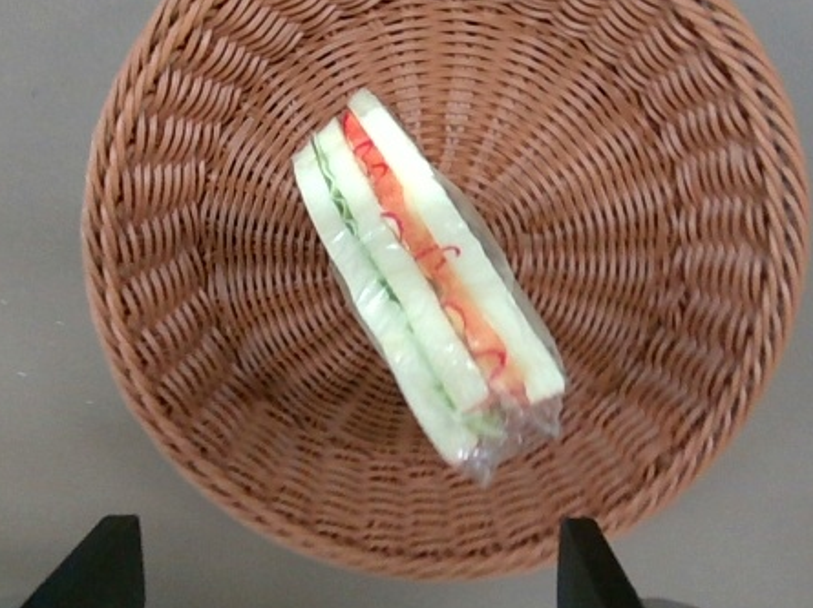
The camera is thirty-three centimetres above the table.
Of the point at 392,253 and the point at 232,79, the point at 232,79 is lower.
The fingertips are nineteen centimetres off the table.
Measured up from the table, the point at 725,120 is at five centimetres.
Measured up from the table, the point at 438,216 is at nine centimetres.
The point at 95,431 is zero centimetres above the table.
